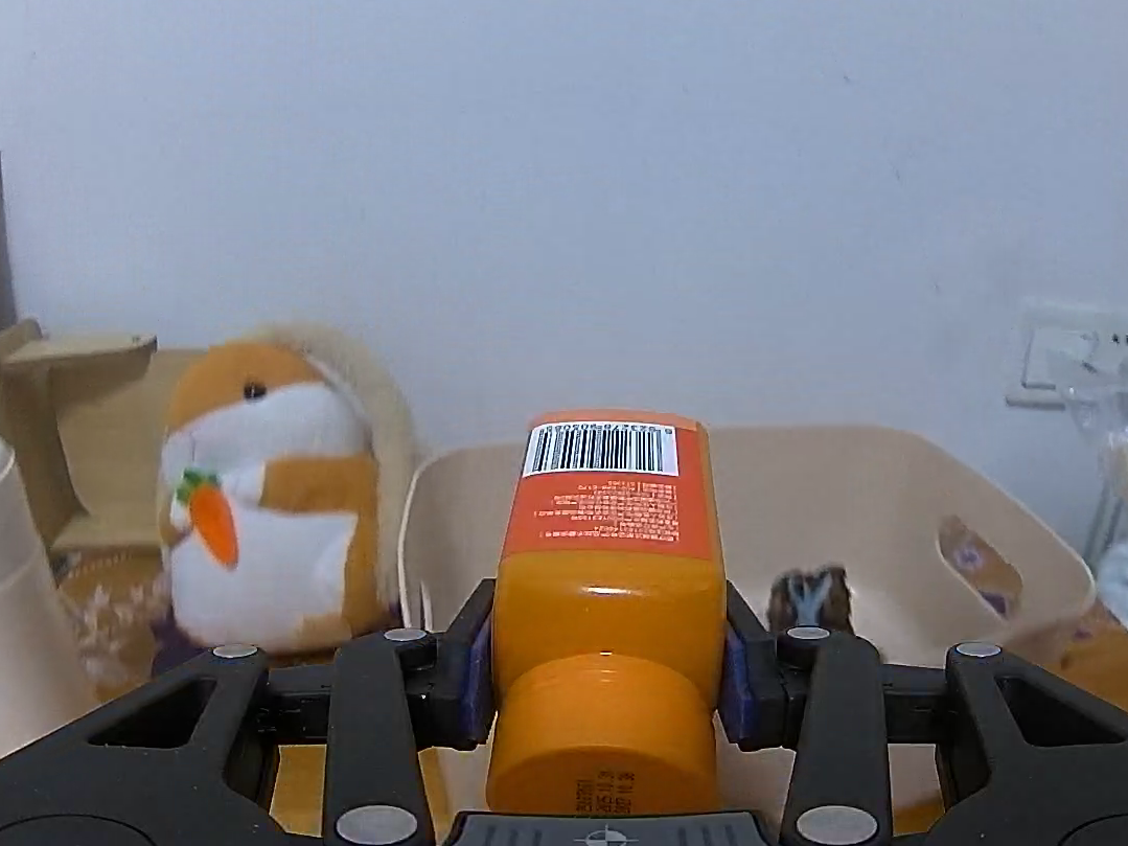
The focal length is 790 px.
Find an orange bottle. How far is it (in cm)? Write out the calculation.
Position in the image: (612, 574)
Edge pixels: (494, 609), (725, 618)
Size in pixels = √((725 - 494)² + (618 - 609)²) = 231 px
Real size ≈ 3.5 cm
Depth = focal length × real size / size in pixels = 790 × 3.5 / 231 = 12.0 cm
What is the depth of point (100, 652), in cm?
38.8
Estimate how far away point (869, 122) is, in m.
0.499
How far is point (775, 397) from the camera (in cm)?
57.1
